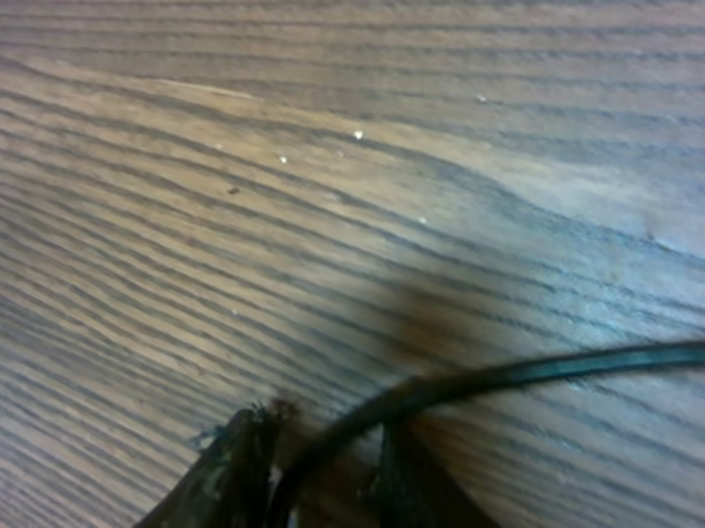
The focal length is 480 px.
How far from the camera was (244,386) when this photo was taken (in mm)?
109

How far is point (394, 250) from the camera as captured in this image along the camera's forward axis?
0.107 metres

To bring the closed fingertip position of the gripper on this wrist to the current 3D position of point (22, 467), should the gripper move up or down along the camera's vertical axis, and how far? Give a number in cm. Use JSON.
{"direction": "down", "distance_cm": 1.8}

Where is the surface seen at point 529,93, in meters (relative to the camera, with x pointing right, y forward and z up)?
(0.039, 0.107, 0.038)

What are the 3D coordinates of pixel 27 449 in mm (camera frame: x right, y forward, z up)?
(-84, 119, -48)

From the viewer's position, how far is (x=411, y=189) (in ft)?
0.357

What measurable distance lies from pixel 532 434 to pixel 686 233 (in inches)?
1.94

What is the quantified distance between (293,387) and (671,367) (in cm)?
7.5

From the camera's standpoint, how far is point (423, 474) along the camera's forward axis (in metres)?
0.068

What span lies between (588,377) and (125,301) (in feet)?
0.354

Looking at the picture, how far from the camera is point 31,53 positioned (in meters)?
0.145

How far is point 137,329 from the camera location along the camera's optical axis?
0.118m

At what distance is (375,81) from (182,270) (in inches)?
2.63

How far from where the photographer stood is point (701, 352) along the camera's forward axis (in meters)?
0.091

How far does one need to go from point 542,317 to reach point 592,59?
0.189ft

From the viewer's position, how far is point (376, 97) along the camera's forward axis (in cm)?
11.5

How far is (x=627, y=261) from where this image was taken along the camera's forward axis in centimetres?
9.6

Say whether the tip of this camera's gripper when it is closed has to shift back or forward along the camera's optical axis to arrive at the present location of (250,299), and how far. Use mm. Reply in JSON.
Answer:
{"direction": "forward", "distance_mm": 18}

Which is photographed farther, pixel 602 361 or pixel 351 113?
pixel 351 113

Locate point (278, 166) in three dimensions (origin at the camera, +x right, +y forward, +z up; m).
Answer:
(-0.019, 0.118, 0.024)

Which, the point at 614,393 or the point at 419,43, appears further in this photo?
the point at 419,43

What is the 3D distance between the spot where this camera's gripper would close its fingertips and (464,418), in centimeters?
2.8

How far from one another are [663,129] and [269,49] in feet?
0.308

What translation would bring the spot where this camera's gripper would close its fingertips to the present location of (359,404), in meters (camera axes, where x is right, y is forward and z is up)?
(0.006, 0.008, 0.004)

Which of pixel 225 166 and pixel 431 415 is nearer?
pixel 431 415
